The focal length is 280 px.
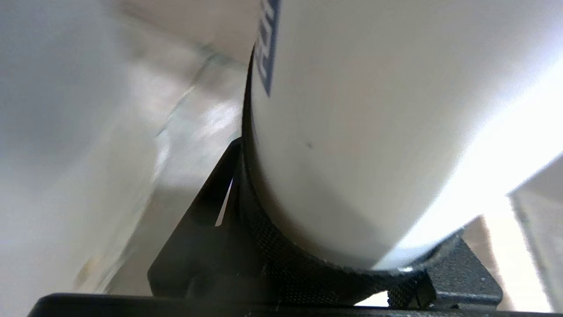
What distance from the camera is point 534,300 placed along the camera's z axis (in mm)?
206

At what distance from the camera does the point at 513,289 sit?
8.38 inches

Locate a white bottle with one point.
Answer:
(361,131)

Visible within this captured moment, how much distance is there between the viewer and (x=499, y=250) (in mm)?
231

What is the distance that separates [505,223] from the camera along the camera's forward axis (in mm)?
243

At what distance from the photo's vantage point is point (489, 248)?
23.5 centimetres

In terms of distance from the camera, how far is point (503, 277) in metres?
0.219
